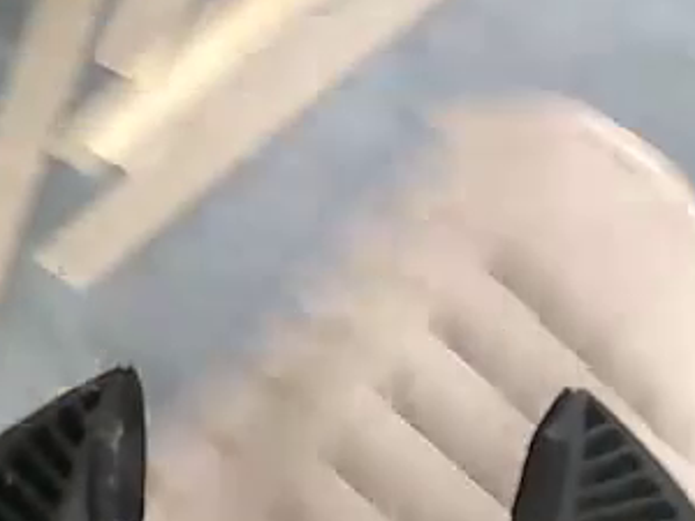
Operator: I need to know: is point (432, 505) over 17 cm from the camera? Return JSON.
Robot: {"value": true}
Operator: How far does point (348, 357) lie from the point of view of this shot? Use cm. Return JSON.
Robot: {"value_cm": 25.9}
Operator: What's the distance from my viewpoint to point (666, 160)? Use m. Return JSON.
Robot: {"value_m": 0.286}
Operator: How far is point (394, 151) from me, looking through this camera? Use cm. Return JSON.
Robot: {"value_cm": 25.7}
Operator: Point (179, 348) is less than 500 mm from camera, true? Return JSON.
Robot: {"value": true}
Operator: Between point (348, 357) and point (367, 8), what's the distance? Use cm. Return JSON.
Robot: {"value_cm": 8.5}
